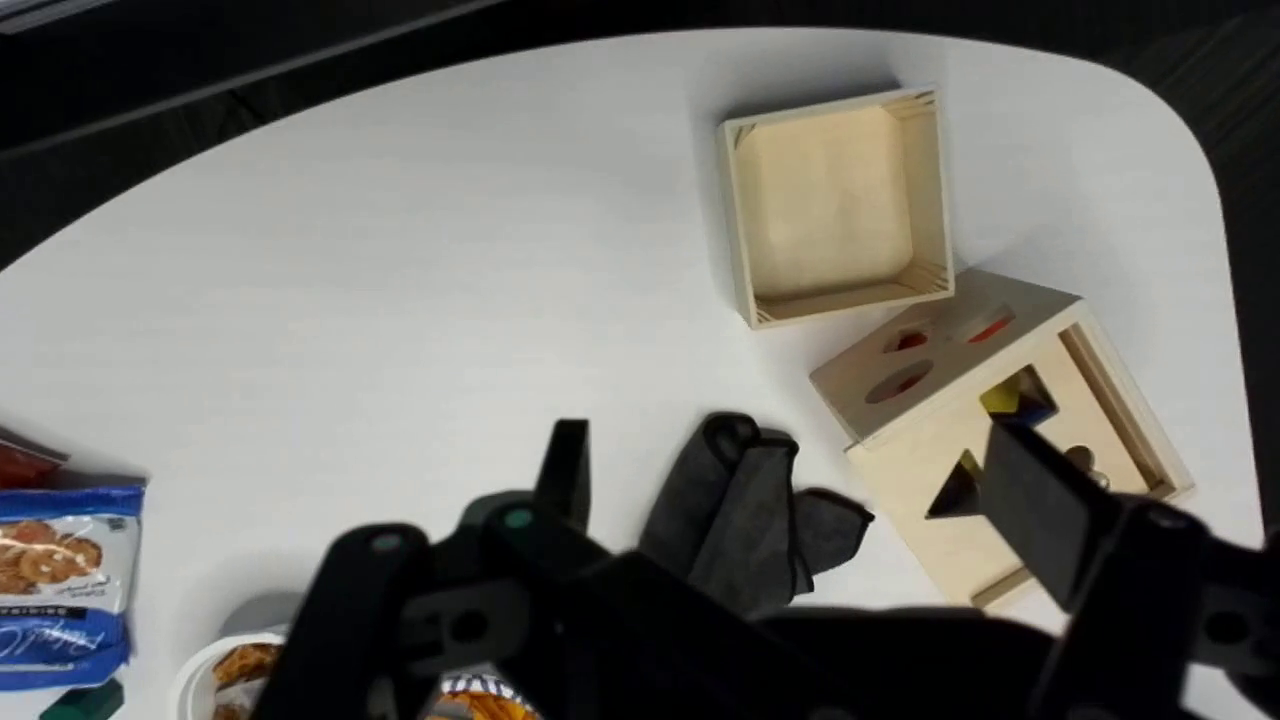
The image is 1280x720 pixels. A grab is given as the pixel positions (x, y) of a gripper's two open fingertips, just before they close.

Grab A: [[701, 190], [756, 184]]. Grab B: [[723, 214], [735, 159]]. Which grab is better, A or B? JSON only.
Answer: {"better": "A", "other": "too_narrow"}

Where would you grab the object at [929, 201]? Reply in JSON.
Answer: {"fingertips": [[888, 205], [964, 199]]}

